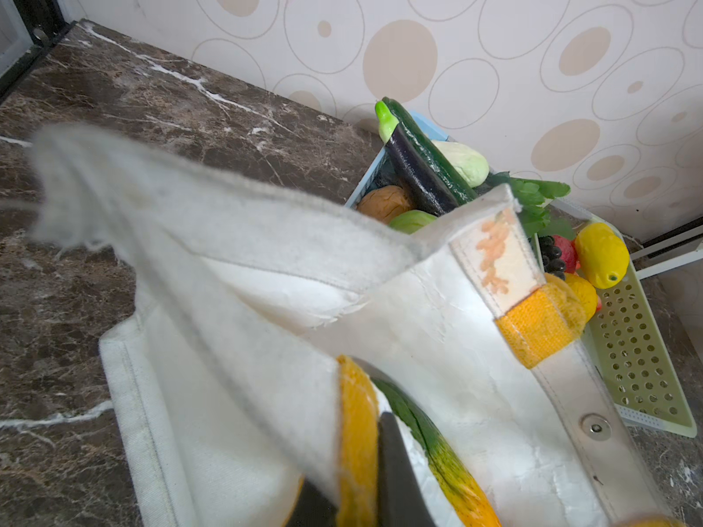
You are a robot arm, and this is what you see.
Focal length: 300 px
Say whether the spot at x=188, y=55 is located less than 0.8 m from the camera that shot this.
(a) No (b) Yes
b

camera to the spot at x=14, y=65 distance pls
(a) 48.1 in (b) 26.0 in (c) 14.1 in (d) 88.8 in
c

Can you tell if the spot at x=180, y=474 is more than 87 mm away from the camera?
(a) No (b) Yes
b

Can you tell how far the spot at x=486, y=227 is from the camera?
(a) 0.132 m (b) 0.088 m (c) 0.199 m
a

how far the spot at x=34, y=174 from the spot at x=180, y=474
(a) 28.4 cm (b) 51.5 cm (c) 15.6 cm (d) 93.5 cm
a

